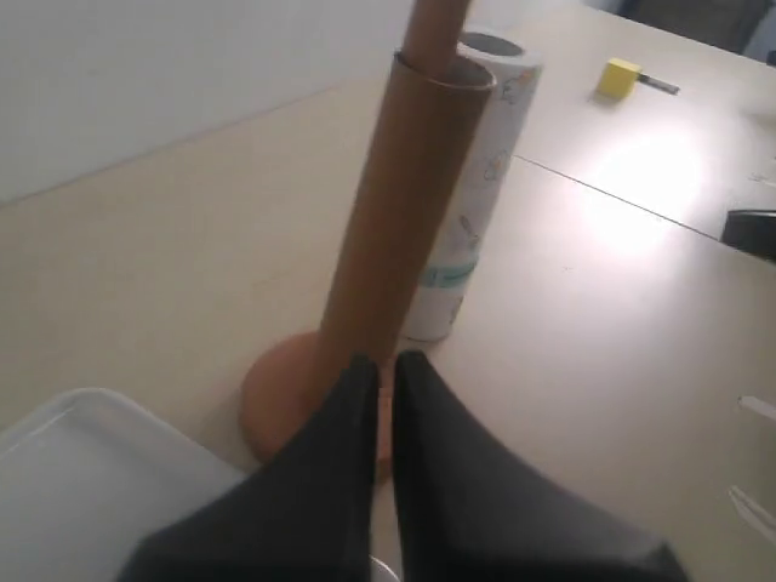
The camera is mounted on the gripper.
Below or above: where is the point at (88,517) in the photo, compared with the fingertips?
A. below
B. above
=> A.
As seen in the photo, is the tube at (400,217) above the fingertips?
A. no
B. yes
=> B.
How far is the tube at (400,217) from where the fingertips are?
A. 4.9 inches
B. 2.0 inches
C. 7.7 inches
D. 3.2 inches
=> C.
